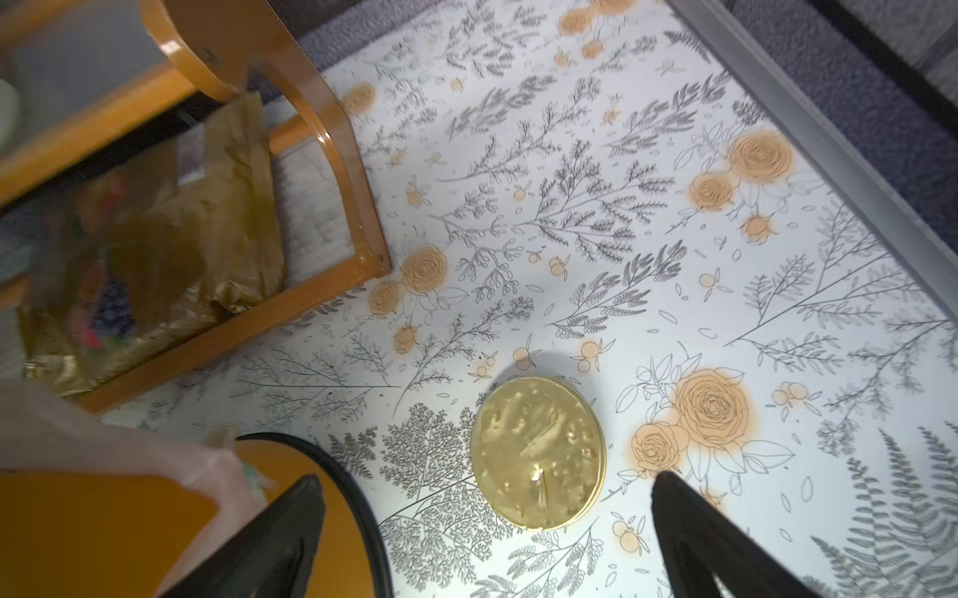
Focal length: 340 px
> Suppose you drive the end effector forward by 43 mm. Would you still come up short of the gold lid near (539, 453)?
yes
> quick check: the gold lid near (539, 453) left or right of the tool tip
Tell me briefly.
Right, judging by the image.
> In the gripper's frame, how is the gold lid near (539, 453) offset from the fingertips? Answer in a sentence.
Go 35 mm to the right, 91 mm down and 91 mm forward.
